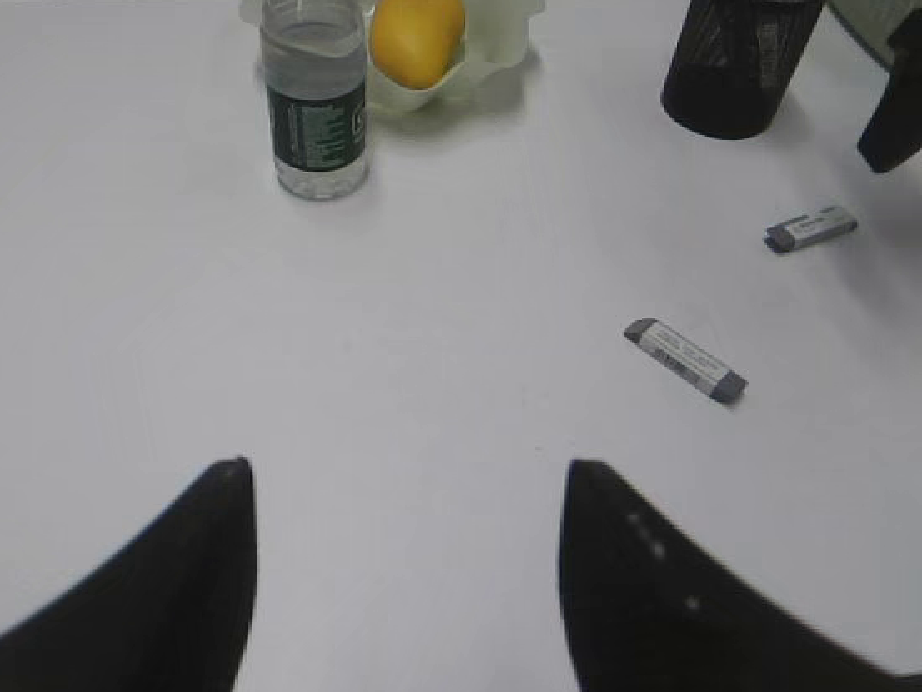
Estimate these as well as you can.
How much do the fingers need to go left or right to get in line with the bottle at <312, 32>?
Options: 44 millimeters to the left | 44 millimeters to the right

44 millimeters to the left

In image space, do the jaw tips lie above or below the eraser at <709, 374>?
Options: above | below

below

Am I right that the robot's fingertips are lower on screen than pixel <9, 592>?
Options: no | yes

no

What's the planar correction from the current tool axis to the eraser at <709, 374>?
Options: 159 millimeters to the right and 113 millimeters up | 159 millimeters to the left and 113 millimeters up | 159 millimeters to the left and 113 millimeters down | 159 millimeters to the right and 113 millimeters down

159 millimeters to the right and 113 millimeters down

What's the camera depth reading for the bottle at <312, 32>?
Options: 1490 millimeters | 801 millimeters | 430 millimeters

430 millimeters

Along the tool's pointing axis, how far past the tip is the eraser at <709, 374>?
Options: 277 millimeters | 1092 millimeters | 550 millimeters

277 millimeters

